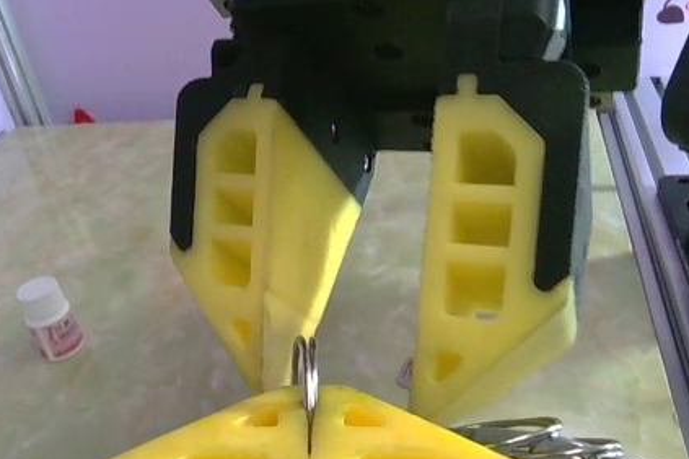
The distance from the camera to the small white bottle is 40.9 cm.
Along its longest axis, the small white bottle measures 5.7 cm.
